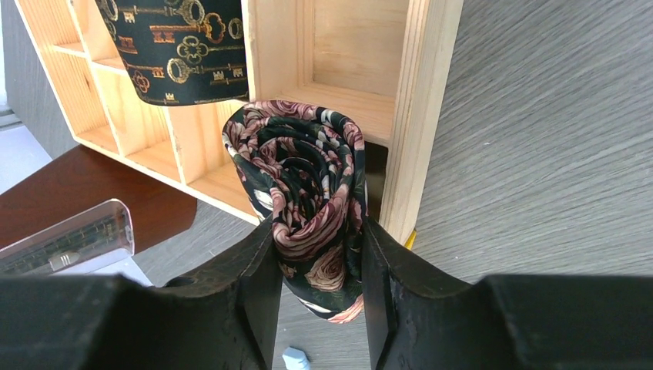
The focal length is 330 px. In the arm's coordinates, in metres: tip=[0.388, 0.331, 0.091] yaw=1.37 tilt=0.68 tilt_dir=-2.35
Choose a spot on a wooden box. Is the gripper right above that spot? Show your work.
Wooden box: pixel (347, 55)
Where the gripper would land: (393, 161)
Gap right in the picture ≈ -0.031 m
Gap up in the picture ≈ 0.059 m
Picture right, in the arm's axes = (cos(yaw), sin(yaw)) = (cos(1.37), sin(1.37)) = (0.199, 0.980)
Picture up, in the arm's axes = (-sin(yaw), cos(yaw)) = (-0.980, 0.199)
Move = gap right · picture right + gap up · picture up = -0.031 · (0.199, 0.980) + 0.059 · (-0.980, 0.199) = (-0.064, -0.019) m
New position = tip + move = (0.388, 0.331) + (-0.064, -0.019) = (0.324, 0.312) m
Distance to move = √((-0.064)² + (-0.019)²) = 0.067 m
Lined up (within 0.02 m)? 0.067 ≥ 0.02, so no
